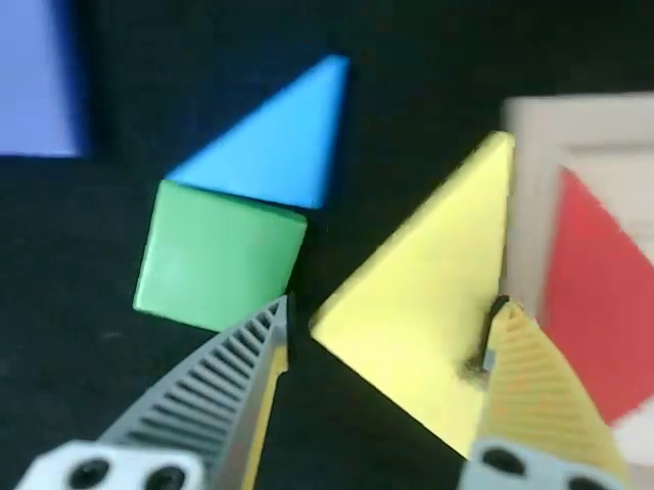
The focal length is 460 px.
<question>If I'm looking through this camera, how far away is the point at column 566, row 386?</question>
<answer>It's 91 mm away.</answer>
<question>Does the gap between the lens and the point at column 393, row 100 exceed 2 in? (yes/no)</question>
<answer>Yes.</answer>
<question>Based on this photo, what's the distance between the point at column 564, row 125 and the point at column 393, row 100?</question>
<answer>It's about 37 mm.</answer>
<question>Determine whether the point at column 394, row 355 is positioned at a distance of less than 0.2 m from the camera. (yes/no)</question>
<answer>Yes.</answer>
